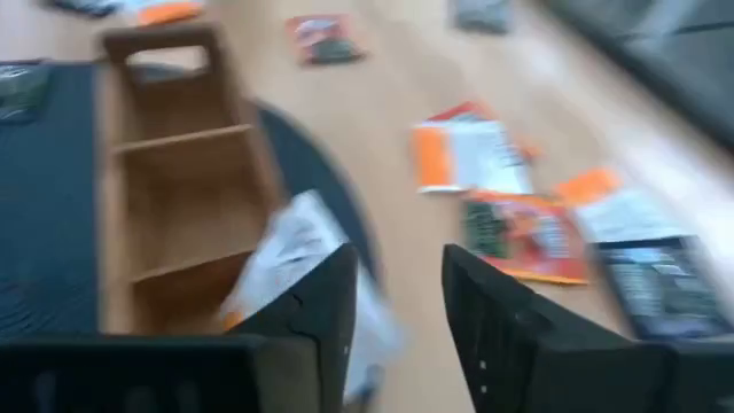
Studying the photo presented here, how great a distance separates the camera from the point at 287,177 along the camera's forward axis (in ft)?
0.848

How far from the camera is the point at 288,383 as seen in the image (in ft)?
0.151

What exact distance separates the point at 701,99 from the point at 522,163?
0.223m

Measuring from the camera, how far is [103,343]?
1.39 inches

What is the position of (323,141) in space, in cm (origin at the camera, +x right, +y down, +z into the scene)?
(-3.3, -4.9, 28.6)

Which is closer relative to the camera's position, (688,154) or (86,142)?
(86,142)

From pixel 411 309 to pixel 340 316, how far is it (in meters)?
0.143

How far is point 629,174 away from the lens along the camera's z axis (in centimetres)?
30.8

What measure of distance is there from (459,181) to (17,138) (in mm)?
307

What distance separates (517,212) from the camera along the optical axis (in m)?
0.266

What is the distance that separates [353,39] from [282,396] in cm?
38.9

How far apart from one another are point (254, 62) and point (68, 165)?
0.169 meters

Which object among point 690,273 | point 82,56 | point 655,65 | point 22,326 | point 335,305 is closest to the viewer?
point 335,305

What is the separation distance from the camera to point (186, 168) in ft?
0.715

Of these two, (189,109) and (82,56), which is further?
(82,56)

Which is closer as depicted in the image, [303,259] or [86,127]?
[303,259]

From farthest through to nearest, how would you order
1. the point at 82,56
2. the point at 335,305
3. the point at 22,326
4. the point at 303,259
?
the point at 82,56 > the point at 22,326 > the point at 303,259 > the point at 335,305

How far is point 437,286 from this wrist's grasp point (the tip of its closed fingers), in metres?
0.122

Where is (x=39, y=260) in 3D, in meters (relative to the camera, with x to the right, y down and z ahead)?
(-0.178, 0.030, 0.200)

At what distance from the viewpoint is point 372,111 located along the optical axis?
1.036 ft

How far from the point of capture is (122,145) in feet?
0.665

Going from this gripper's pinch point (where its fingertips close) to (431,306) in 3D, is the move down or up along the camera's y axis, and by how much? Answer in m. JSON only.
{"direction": "down", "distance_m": 0.039}

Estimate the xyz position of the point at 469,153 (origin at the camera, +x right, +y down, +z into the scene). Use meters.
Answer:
(0.082, -0.042, 0.296)

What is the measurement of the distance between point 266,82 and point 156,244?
173 mm

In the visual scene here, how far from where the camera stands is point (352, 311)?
93mm

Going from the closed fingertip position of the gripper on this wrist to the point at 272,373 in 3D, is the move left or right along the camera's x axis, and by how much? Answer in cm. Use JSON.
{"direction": "left", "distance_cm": 2.1}

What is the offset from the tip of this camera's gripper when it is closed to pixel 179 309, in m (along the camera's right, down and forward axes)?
(-0.103, 0.033, 0.075)
